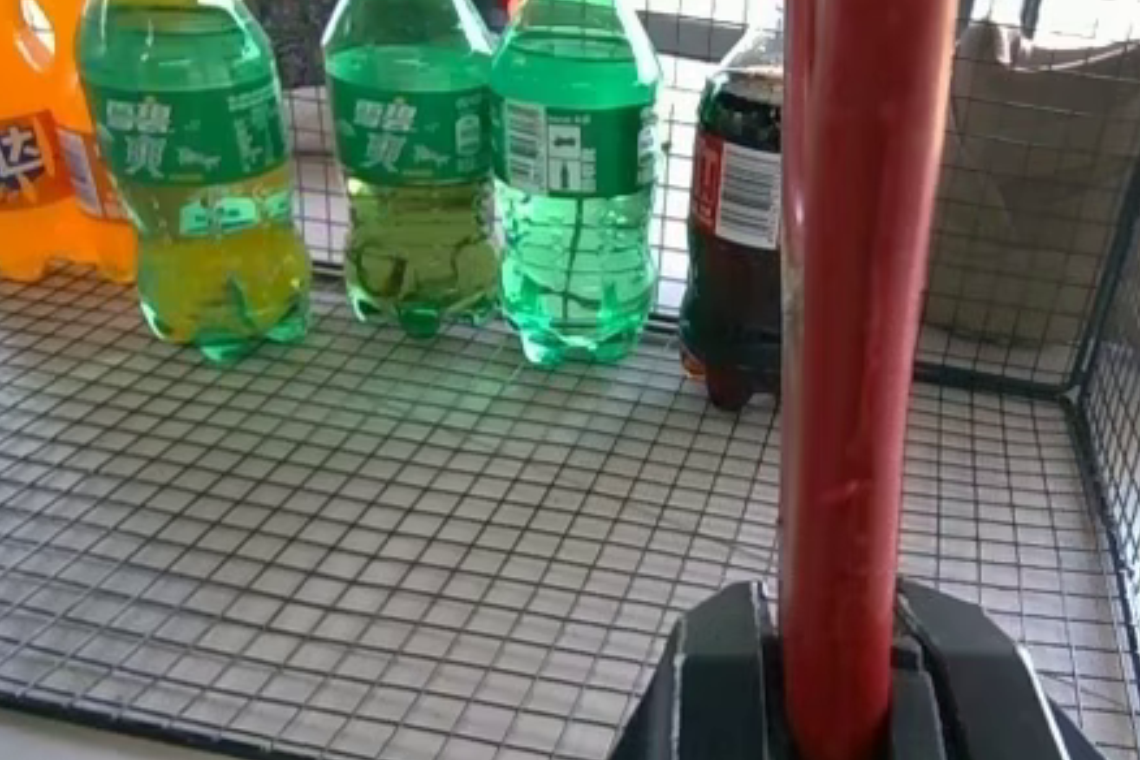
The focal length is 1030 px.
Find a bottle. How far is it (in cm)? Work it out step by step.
Position in the image: (573, 76)
Endpoints: (493, 131), (654, 131)
Size in the image = 654 - 493 = 161 px
Real size ~ 5.3 cm
Distance from the camera = focal length * real size / size in the image = 1030 * 5.3 / 161 = 33.9 cm
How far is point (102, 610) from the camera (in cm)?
25.6
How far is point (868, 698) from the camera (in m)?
0.067
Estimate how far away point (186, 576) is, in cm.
26.9
